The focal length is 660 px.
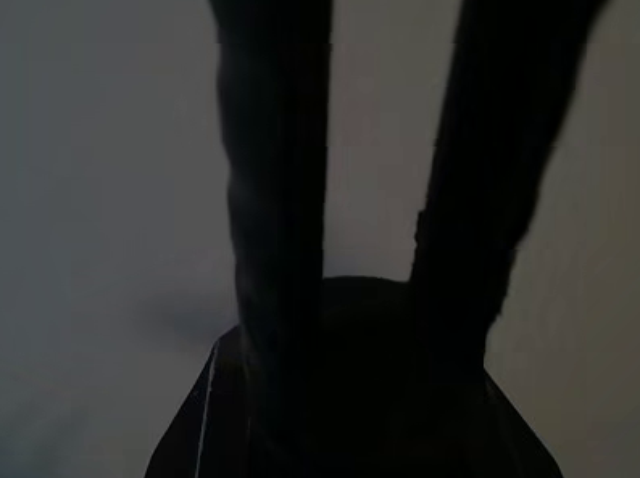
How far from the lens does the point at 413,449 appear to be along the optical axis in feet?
0.24

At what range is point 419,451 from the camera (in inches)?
2.90

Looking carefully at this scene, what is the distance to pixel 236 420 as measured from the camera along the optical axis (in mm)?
74

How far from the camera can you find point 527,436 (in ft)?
0.26
